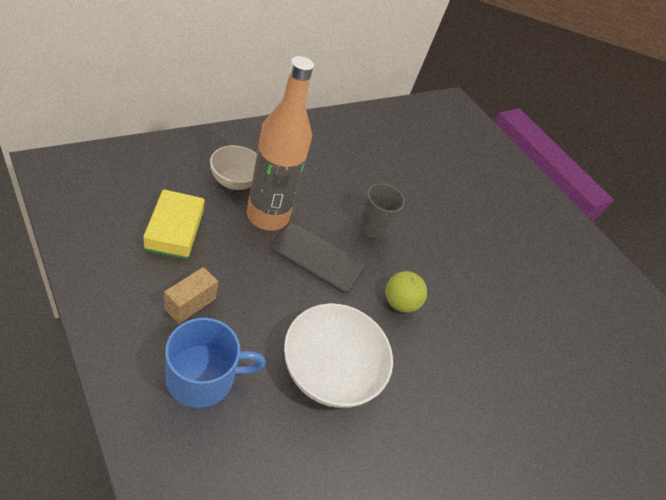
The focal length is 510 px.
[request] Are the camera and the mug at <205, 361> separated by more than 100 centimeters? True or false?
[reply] false
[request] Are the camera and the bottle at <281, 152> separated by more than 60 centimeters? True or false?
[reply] true
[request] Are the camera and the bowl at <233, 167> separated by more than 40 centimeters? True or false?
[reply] true
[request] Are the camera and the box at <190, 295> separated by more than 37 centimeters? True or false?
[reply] true
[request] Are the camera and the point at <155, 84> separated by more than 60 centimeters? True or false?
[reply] true
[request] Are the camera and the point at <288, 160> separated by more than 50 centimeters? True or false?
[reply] true
